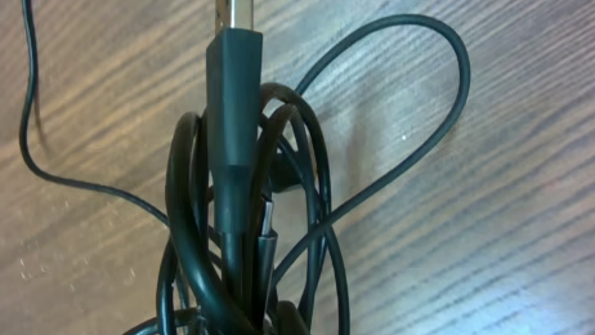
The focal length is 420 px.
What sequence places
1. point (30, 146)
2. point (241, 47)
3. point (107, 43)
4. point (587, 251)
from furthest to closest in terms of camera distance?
point (30, 146) → point (107, 43) → point (587, 251) → point (241, 47)

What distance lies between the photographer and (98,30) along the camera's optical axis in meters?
0.267

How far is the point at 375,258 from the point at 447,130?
0.080 metres

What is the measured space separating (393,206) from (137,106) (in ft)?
0.563

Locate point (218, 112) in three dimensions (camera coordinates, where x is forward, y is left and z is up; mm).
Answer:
(84, 16, 11)

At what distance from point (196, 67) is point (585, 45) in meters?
0.205

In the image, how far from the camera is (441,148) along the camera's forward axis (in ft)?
0.748

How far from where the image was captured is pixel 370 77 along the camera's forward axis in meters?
0.233

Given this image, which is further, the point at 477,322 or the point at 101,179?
the point at 101,179

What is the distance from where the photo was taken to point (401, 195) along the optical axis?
234 millimetres

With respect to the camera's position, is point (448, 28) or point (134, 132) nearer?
point (448, 28)

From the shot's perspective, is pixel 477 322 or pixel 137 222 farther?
pixel 137 222

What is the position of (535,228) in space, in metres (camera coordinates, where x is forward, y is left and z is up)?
(0.221, -0.120, -0.031)

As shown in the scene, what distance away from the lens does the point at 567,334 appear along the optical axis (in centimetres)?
22.2

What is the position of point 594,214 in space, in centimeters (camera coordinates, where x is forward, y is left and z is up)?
(21.5, -14.5, -2.3)

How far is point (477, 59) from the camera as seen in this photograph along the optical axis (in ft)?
0.723

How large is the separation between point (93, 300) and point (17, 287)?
0.070 meters

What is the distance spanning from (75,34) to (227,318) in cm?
26.8

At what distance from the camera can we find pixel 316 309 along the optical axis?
25.1 cm

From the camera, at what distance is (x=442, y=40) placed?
0.223 m

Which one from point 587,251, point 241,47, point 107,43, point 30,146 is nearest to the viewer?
point 241,47

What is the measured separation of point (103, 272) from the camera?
28.2 cm

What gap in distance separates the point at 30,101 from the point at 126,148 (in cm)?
8.5
